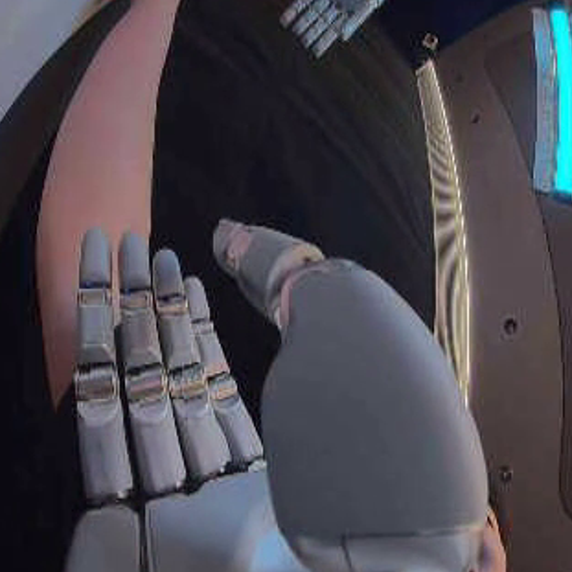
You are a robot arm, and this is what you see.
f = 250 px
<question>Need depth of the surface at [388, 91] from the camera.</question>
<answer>I'd say 1.574 m.</answer>
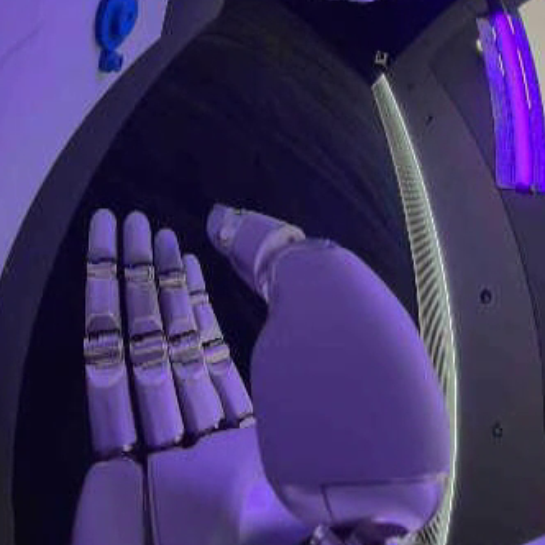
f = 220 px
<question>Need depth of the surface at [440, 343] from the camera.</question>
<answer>I'd say 1.234 m.</answer>
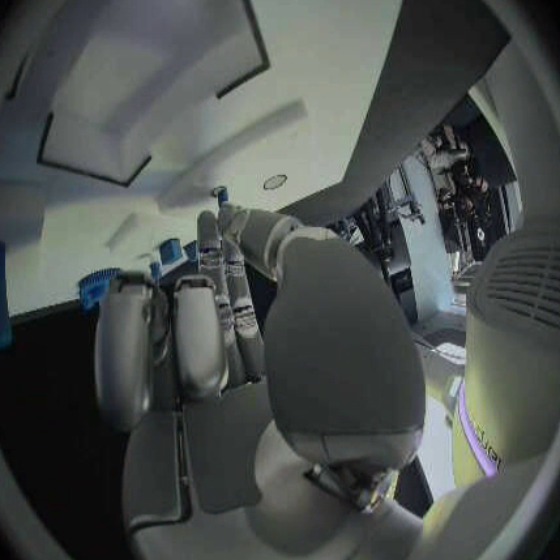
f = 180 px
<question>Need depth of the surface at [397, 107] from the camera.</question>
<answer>I'd say 0.101 m.</answer>
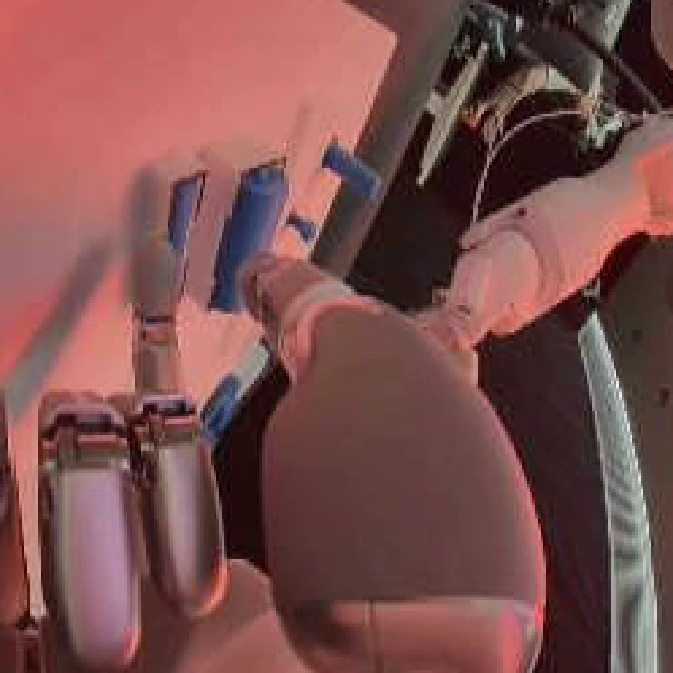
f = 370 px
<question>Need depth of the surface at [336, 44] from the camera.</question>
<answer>I'd say 0.205 m.</answer>
